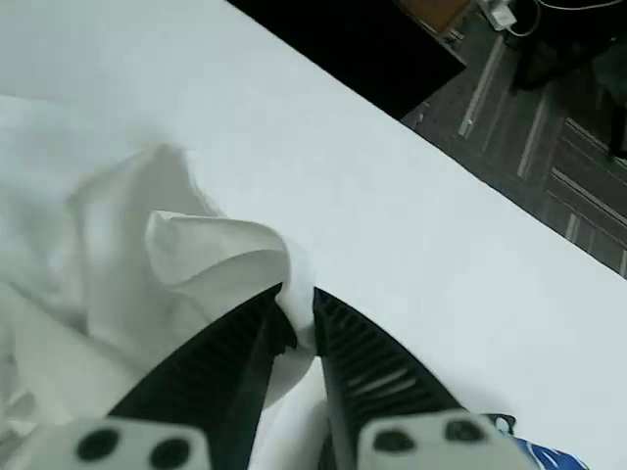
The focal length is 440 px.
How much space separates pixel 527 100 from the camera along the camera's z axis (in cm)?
153.4

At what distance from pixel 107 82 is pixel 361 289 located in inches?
8.78

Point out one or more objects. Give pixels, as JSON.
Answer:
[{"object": "white shirt", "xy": [197, 255]}]

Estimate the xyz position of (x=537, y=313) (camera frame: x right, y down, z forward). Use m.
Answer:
(0.177, 0.065, 0.365)

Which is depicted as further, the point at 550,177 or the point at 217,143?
the point at 550,177

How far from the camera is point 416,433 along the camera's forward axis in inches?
3.04

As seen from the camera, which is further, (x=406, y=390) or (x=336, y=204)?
(x=336, y=204)

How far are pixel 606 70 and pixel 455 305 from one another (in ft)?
5.747

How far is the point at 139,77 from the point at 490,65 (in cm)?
148.5

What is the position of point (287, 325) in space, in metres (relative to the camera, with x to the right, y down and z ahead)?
(-0.010, 0.027, 0.130)

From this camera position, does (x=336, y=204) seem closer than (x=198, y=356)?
No

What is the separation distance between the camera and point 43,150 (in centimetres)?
26.3

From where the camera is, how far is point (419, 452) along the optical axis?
0.073 m

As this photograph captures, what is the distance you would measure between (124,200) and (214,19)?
0.544 feet

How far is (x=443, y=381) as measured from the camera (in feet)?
1.052

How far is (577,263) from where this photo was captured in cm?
39.6

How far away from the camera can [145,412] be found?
3.26 inches

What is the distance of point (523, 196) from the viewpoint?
1.400m
